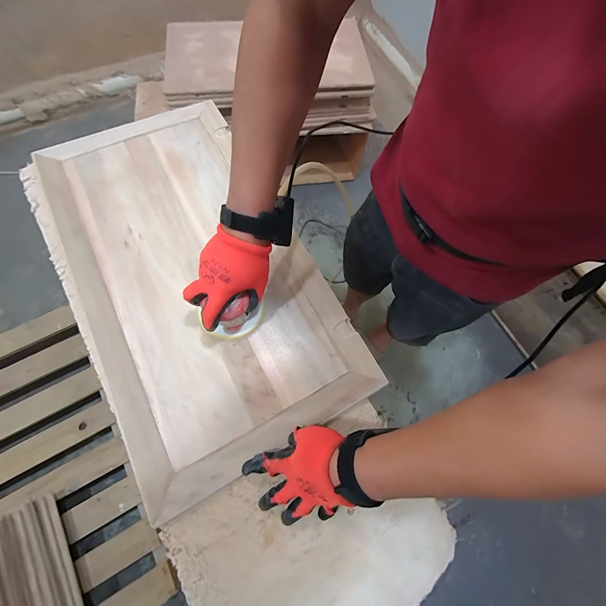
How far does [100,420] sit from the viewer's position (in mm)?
1016

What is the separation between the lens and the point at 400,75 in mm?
1734

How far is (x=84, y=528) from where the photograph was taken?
0.90m

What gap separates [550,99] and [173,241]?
0.54 m

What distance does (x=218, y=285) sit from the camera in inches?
15.03

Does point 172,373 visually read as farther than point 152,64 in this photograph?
No

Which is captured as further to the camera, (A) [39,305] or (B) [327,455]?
(A) [39,305]

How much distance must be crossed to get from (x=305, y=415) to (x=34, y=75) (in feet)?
7.20

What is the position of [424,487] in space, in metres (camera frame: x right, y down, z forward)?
(0.111, 0.168, 0.256)

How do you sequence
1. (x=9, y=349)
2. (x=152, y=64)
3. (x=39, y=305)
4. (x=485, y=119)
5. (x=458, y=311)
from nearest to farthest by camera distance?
(x=485, y=119) → (x=458, y=311) → (x=9, y=349) → (x=39, y=305) → (x=152, y=64)

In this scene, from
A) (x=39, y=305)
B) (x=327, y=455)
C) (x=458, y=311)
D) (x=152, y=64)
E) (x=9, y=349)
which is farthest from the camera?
(x=152, y=64)

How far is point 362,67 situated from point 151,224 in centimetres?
92.1

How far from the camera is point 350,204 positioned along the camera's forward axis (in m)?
1.48

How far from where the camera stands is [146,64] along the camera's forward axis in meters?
1.59

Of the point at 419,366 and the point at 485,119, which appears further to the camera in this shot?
the point at 419,366

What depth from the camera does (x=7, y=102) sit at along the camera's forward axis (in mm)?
1497

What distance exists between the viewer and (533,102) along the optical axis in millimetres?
162

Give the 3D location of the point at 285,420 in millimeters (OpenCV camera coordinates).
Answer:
(-27, 183, 436)

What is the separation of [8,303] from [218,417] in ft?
4.77

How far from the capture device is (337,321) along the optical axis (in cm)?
49.9

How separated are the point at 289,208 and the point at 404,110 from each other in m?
1.89

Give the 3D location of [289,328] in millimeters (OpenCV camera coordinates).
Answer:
(-23, 45, 489)

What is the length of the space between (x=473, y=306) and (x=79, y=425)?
129.4 cm
